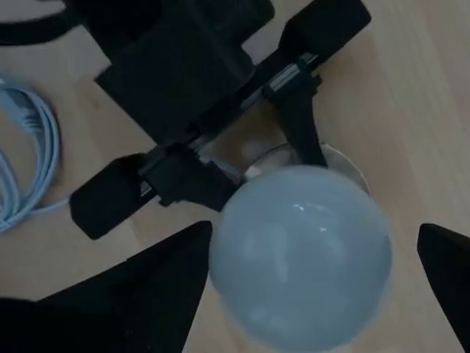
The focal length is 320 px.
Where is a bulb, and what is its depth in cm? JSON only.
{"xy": [302, 251], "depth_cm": 9.5}
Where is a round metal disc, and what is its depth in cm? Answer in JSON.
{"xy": [279, 157], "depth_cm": 24.1}
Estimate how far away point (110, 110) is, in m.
0.252
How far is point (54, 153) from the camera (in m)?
0.256
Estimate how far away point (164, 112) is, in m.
0.120
